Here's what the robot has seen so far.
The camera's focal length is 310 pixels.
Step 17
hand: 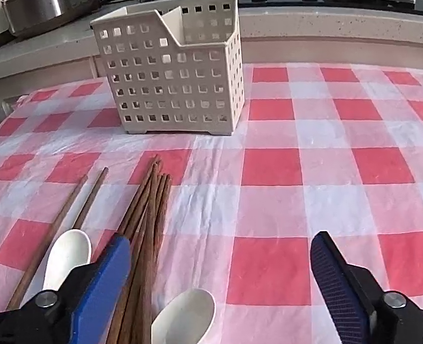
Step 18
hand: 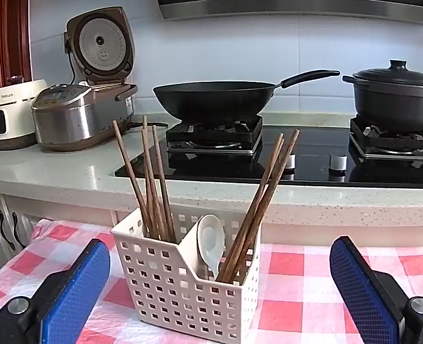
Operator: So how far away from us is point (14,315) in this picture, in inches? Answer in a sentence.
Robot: In this image, the depth of point (14,315) is roughly 2.7 inches.
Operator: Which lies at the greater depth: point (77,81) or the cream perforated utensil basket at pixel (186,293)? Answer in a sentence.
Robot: As for point (77,81) and the cream perforated utensil basket at pixel (186,293), the farther away is point (77,81).
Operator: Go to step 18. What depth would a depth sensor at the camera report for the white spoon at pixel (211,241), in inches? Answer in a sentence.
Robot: The white spoon at pixel (211,241) lies at roughly 14.1 inches from the camera.
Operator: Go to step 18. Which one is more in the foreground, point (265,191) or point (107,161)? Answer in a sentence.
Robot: Measured from the camera, the closer of point (265,191) and point (107,161) is point (265,191).
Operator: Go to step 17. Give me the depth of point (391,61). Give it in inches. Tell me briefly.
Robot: Point (391,61) has a depth from the camera of 17.9 inches.
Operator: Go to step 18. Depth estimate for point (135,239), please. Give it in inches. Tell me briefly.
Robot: Measured from the camera, point (135,239) is 12.1 inches away.
